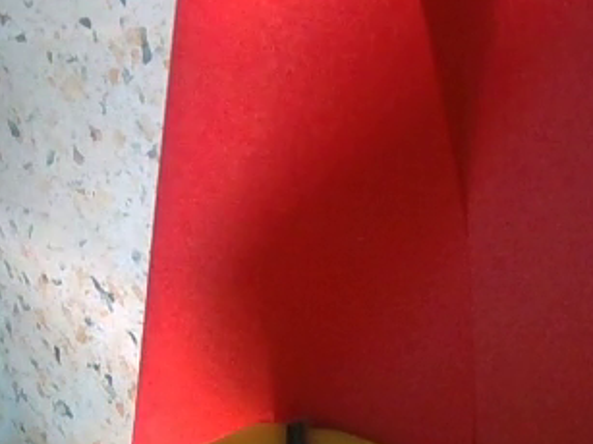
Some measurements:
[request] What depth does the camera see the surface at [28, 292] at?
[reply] 14.4 centimetres
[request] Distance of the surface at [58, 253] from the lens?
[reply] 13.1 centimetres
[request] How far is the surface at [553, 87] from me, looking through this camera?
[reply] 6.0 centimetres
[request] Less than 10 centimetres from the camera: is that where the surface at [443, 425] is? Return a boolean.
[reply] true
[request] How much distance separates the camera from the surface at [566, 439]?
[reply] 6.7 centimetres
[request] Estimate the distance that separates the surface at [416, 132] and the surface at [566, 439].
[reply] 3.0 centimetres
